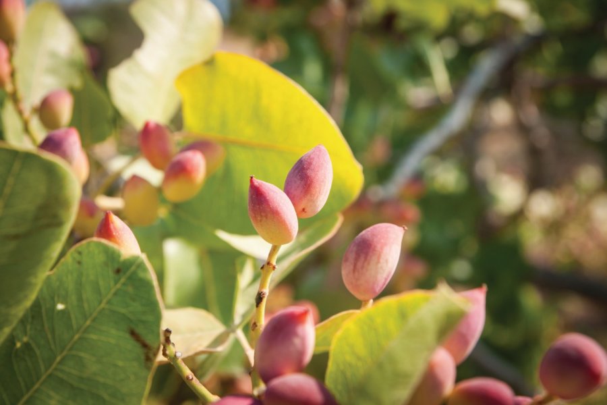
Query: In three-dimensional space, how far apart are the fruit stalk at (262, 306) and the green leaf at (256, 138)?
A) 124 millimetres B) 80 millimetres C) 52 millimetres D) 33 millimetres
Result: B) 80 millimetres
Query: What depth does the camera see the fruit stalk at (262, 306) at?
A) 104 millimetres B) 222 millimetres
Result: B) 222 millimetres
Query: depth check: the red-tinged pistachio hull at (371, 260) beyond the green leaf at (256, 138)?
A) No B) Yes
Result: A) No
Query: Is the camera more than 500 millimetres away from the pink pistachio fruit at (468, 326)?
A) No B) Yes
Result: A) No
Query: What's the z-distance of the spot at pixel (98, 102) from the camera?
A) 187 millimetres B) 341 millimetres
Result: B) 341 millimetres
